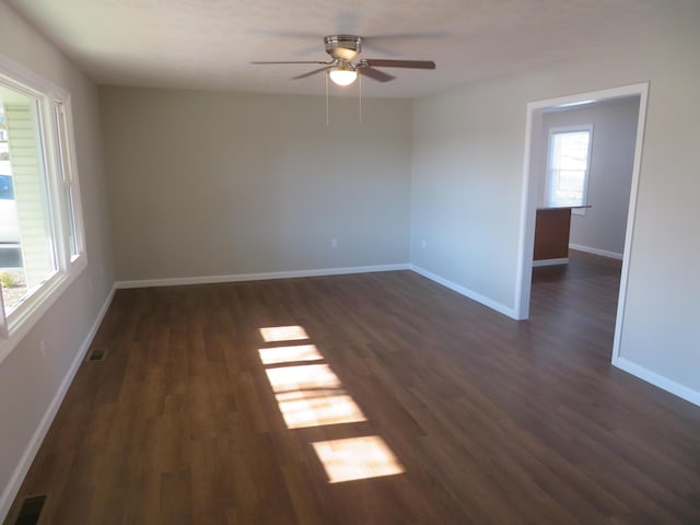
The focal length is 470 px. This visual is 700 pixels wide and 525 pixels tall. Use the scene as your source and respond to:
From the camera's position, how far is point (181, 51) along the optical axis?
148 inches

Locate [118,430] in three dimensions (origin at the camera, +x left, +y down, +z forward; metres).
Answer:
(1.40, 1.02, 2.85)

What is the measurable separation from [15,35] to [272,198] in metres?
3.81

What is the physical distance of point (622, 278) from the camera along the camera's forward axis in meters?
3.62

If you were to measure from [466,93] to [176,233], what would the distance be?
397 centimetres

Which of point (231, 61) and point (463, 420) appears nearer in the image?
point (463, 420)

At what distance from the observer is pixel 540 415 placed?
304cm

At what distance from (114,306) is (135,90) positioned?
2.58m

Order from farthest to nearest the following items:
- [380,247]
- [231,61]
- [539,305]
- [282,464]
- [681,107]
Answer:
1. [380,247]
2. [539,305]
3. [231,61]
4. [681,107]
5. [282,464]

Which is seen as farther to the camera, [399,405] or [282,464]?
[399,405]

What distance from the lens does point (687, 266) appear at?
316 centimetres

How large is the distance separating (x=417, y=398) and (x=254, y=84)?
3947 millimetres

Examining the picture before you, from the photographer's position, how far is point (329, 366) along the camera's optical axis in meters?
3.77

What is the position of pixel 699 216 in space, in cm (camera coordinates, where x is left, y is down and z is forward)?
(-227, -30, 306)

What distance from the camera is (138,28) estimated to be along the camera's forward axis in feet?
10.1

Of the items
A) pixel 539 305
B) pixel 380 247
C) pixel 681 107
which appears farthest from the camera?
pixel 380 247

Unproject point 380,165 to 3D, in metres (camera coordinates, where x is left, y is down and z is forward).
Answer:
(-0.43, -1.39, 6.77)

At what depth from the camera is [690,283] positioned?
314 centimetres

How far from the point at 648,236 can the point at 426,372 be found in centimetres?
190

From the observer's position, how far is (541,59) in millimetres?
3961

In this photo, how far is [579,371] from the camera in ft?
12.1

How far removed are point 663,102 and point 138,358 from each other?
4385 mm

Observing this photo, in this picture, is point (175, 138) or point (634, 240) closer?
point (634, 240)
